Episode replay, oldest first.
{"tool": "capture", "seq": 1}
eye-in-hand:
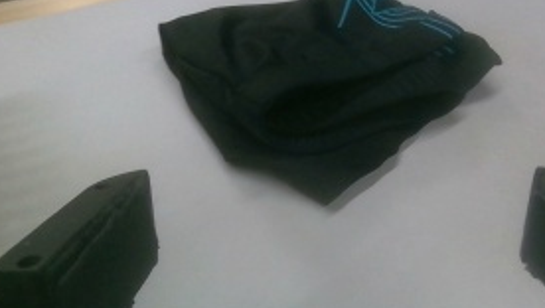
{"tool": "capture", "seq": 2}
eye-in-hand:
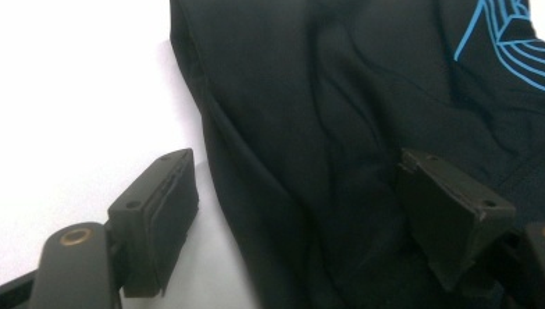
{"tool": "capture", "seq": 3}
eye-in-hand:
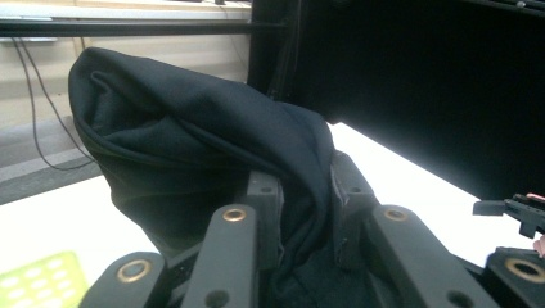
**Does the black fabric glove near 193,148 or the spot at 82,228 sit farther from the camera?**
spot at 82,228

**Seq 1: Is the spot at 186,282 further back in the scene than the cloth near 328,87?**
No

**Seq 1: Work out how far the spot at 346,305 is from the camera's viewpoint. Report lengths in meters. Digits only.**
0.180

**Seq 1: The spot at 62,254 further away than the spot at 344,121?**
No

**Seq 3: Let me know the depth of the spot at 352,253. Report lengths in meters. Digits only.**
0.081

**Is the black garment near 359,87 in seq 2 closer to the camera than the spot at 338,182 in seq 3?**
No

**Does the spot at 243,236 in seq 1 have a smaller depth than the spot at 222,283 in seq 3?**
No

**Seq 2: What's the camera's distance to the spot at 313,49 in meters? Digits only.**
0.110

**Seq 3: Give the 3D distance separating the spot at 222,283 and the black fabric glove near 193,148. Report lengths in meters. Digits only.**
0.055

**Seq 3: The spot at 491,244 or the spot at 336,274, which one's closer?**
spot at 336,274

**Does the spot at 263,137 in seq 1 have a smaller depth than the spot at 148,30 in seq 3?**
Yes

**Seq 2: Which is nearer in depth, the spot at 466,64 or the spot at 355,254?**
spot at 355,254

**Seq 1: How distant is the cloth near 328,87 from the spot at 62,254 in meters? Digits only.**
0.188

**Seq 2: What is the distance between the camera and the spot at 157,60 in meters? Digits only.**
0.122

